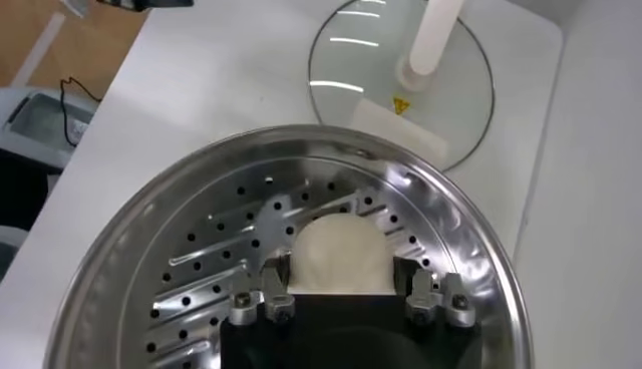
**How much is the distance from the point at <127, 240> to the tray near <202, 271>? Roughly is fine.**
~7 centimeters

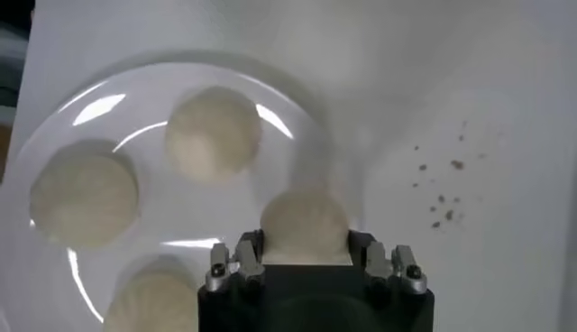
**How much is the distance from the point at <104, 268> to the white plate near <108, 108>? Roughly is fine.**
~15 centimeters

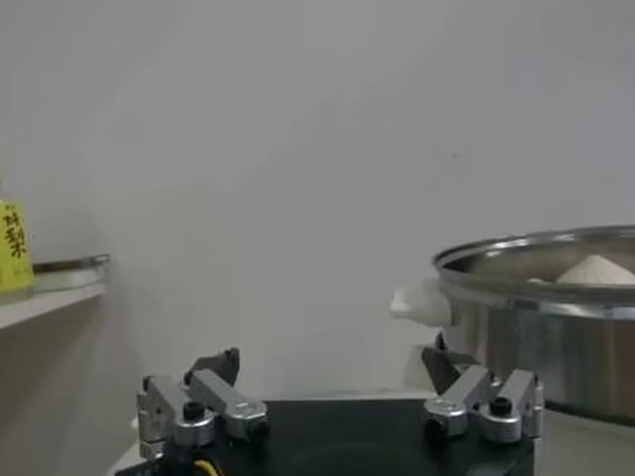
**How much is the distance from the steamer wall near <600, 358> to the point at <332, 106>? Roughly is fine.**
~46 centimeters

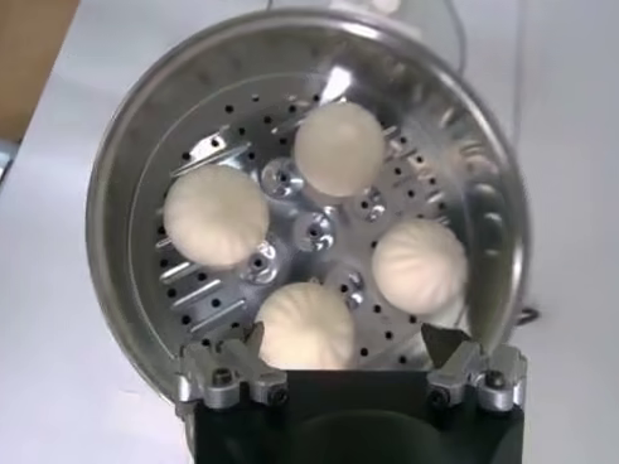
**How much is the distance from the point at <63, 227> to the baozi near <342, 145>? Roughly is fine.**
~33 centimeters

